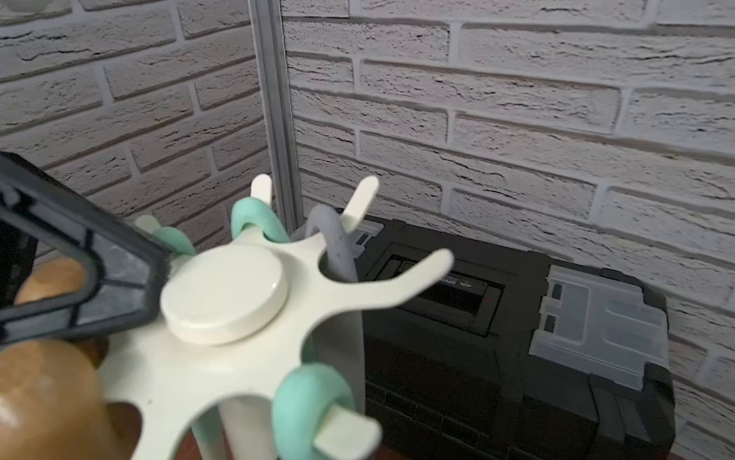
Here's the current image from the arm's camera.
camera to the point at (155,270) distance pls
Measure in meters. Number only.
0.088
what is distance of the point at (550,190) to the camera
Measure in meters. Number only.
0.459
Which of the point at (315,276) and the point at (178,71) is the camera farther from?
point at (178,71)
